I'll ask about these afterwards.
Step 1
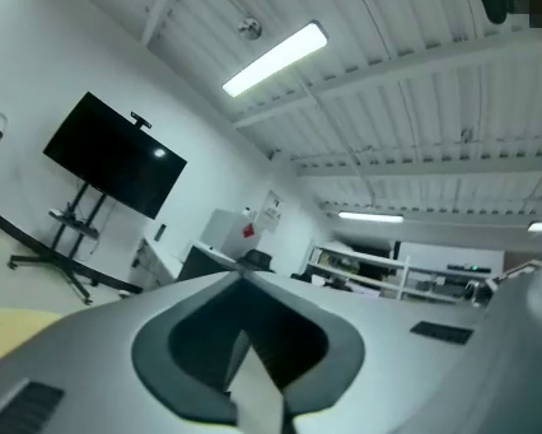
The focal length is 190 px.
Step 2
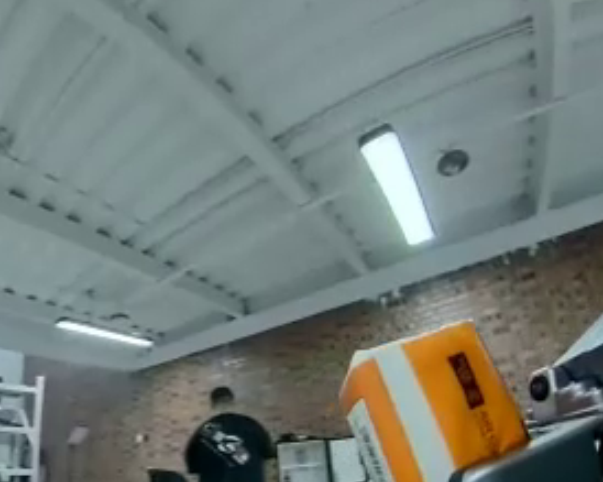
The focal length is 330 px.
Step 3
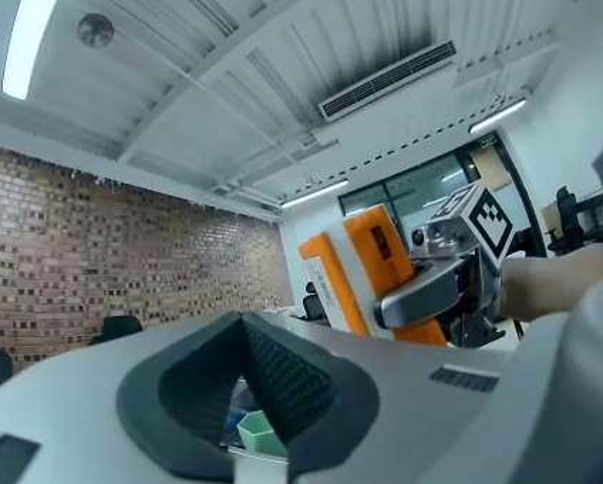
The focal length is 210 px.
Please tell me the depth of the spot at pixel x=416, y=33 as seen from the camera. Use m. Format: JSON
{"estimate_m": 2.32}
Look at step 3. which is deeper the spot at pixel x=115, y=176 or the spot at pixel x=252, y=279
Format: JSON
{"estimate": "spot at pixel x=252, y=279"}
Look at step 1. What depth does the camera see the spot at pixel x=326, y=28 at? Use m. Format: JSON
{"estimate_m": 1.78}
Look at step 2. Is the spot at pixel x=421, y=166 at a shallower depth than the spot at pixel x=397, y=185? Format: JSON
{"estimate": false}
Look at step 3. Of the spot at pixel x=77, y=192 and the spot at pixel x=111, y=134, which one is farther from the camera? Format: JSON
{"estimate": "spot at pixel x=111, y=134"}
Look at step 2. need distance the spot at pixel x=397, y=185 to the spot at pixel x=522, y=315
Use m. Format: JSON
{"estimate_m": 2.80}
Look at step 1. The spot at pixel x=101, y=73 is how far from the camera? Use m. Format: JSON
{"estimate_m": 2.05}
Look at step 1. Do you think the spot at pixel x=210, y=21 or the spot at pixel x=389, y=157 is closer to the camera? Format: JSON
{"estimate": "spot at pixel x=210, y=21"}
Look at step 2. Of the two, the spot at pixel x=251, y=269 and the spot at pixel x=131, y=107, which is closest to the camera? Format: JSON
{"estimate": "spot at pixel x=131, y=107"}
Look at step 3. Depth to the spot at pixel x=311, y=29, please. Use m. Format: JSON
{"estimate_m": 1.97}
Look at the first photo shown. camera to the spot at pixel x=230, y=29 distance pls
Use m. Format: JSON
{"estimate_m": 2.14}
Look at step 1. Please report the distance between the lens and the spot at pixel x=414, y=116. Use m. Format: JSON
{"estimate_m": 2.65}
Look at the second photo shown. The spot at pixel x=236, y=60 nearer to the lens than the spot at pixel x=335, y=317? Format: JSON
{"estimate": true}
